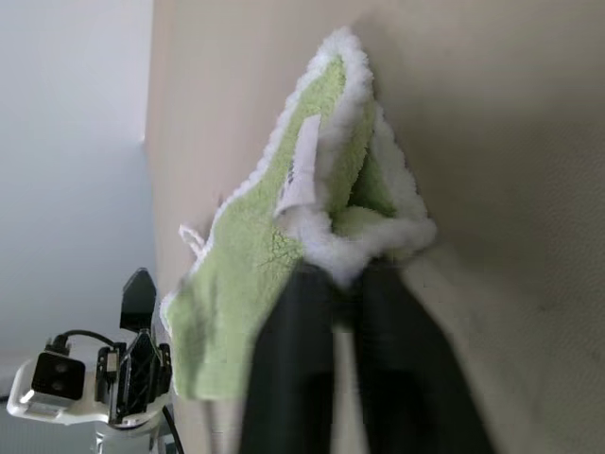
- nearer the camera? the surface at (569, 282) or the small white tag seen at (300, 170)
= surface at (569, 282)
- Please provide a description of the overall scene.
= A light green cloth with a white border lies partly folded on a pale beige surface, with dark gripper fingers at its edge. Part of another robotic device, white and black with a cable, is visible at the lower left. A plain, pale bluish-grey area lies beyond the surface on the left.
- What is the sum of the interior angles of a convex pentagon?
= The interior angles of a convex pentagon sum to 540 degrees.
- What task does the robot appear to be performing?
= Gripping or manipulating a cloth
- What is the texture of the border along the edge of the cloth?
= Fluffy and looped, like thick stitching
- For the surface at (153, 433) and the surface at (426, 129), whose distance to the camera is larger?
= surface at (153, 433)
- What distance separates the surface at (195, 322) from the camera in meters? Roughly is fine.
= 0.25
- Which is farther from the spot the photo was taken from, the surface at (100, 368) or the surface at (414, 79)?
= surface at (100, 368)
